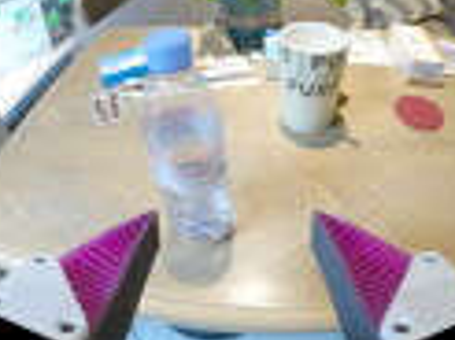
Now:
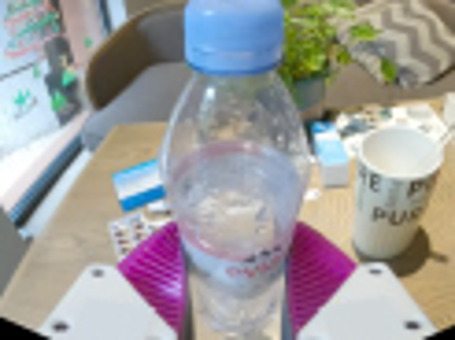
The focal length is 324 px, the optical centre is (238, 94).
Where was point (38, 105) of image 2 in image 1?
[36, 21]
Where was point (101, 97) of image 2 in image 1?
[93, 14]
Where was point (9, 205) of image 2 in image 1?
[4, 111]
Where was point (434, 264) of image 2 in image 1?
[346, 145]
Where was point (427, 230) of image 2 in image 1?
[345, 119]
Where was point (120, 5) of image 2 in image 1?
out of view
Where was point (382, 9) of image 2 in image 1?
out of view
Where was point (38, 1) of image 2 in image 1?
out of view
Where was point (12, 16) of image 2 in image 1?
out of view
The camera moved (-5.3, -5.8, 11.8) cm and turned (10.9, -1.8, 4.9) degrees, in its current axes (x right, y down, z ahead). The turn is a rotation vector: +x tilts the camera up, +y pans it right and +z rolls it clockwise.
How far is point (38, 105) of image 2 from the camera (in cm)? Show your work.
In image 1: (36, 21)
Lens distortion: too large to triangulate
Depth ≈ 115.9 cm
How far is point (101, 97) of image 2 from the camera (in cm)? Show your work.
In image 1: (93, 14)
Lens distortion: too large to triangulate
Depth ≈ 124.2 cm
